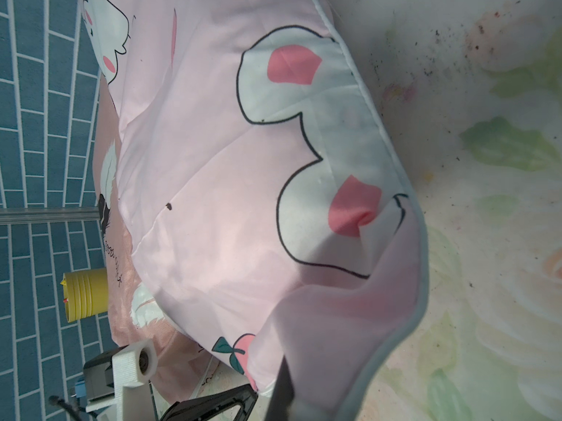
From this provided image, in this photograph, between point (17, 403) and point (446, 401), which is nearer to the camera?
point (446, 401)

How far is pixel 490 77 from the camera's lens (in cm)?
15.8

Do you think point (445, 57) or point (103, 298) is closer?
point (445, 57)

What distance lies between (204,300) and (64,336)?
797mm

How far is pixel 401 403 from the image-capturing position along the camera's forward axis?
0.677ft

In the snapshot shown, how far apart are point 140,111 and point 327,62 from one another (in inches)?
10.13

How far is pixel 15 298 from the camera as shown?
689 mm

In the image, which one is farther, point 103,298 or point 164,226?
point 103,298

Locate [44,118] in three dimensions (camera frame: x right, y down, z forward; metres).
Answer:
(-0.540, -0.197, 0.592)

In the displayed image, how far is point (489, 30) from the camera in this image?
15.8 cm

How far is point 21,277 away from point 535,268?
1059 mm

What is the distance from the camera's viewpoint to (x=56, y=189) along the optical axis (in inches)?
30.01

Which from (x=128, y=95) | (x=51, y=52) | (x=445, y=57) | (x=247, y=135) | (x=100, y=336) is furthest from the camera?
(x=100, y=336)

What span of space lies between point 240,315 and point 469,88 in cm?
21.0

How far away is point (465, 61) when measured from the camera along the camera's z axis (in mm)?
167

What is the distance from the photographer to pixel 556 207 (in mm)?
138

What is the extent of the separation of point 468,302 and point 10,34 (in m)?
0.757

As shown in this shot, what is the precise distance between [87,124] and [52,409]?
0.660 m

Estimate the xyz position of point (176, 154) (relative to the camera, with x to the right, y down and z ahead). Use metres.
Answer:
(-0.073, -0.036, 0.176)

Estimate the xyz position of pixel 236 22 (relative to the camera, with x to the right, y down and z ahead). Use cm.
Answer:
(-2.3, -9.3, 13.3)

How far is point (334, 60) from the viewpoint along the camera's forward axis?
0.114 meters

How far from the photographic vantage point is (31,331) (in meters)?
0.672

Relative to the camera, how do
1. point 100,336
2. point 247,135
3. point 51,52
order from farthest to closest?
point 100,336 > point 51,52 > point 247,135
